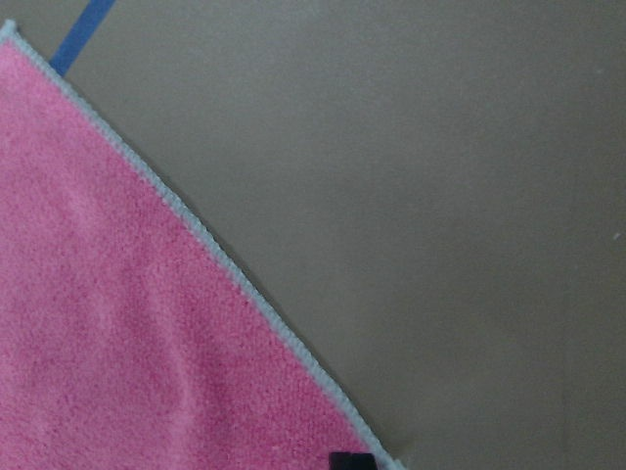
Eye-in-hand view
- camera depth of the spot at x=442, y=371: 16 cm
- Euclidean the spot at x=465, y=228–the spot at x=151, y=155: 12 cm
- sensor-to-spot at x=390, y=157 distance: 16 cm
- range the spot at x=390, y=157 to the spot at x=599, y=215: 7 cm
